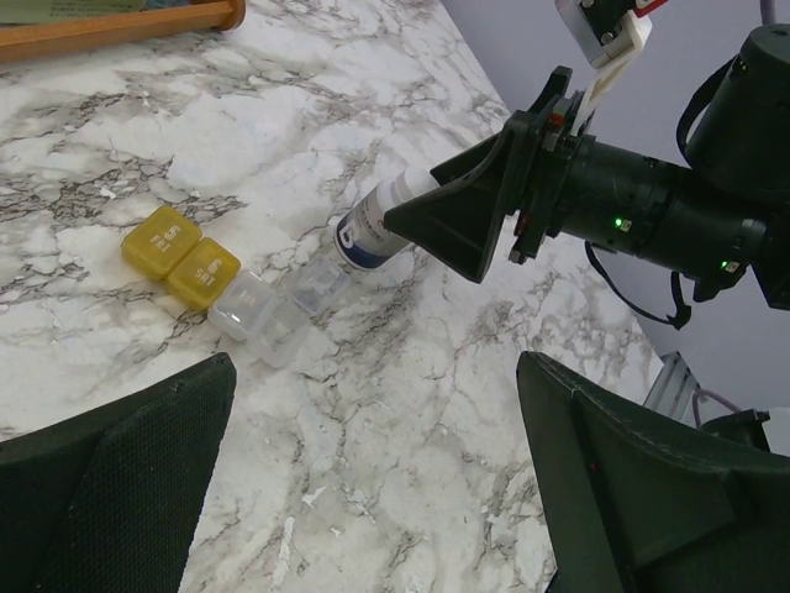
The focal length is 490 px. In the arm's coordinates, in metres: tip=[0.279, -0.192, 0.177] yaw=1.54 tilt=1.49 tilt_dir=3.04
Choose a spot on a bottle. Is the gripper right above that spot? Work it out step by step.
Bottle: at (365, 243)
Spot straight below the gripper: (197, 475)
Gap right in the image ~ 0.080 m
Gap up in the image ~ 0.180 m
Image right, in the arm's axes = (cos(yaw), sin(yaw)) = (cos(1.54), sin(1.54)) = (0.031, 1.000)
Image up, in the arm's axes = (-sin(yaw), cos(yaw)) = (-1.000, 0.031)
Move = gap right * image right + gap up * image up = 0.080 * (0.031, 1.000) + 0.180 * (-1.000, 0.031) = (-0.178, 0.086) m
Target = tip + move = (0.279, -0.192) + (-0.178, 0.086) = (0.101, -0.106) m
Length of the move = sqrt((-0.178)**2 + 0.086**2) = 0.198 m
Lined up (within 0.02 m)? 0.198 >= 0.02, so no
